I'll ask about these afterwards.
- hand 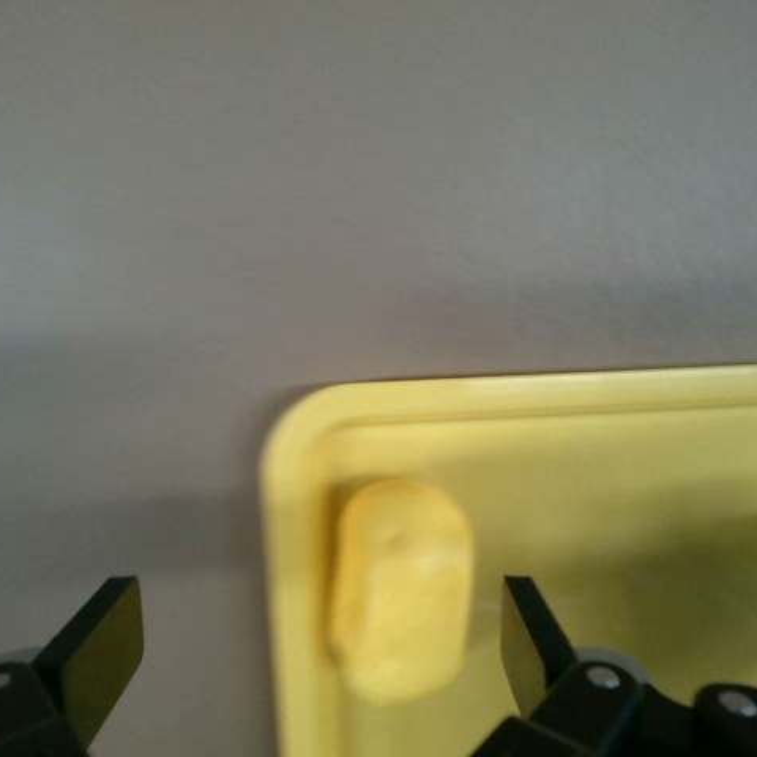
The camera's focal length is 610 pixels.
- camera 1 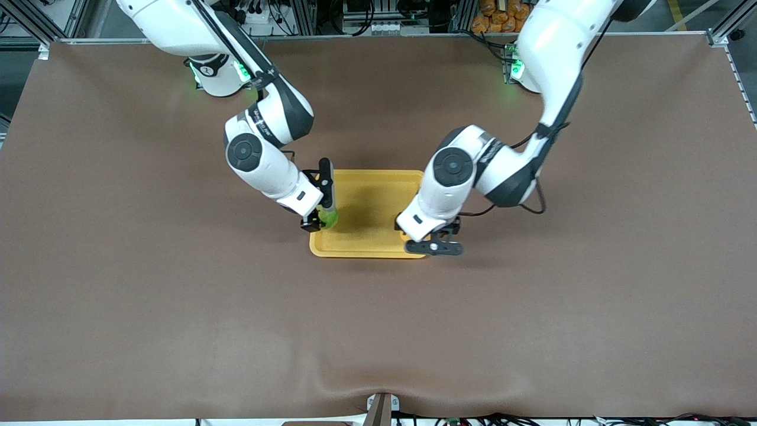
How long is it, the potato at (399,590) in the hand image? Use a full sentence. At full length, the potato at (399,590) in the hand image measures close to 9.4 cm.
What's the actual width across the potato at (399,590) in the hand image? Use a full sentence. The width across the potato at (399,590) in the hand image works out to 6.0 cm.
